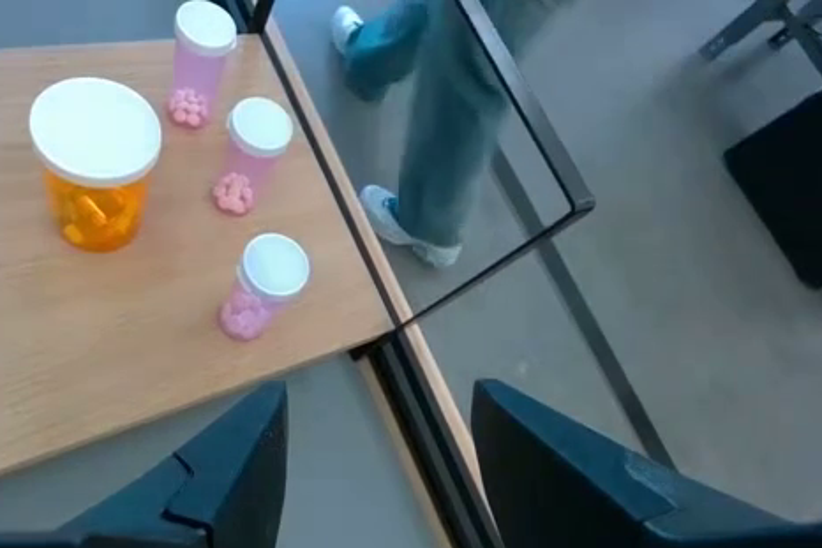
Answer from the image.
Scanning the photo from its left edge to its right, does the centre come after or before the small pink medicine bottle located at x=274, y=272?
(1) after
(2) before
(1) after

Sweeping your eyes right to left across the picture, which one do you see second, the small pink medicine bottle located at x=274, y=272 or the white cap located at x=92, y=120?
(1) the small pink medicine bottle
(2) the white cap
(2) the white cap

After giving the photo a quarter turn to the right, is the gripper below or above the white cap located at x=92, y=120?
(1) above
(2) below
(2) below

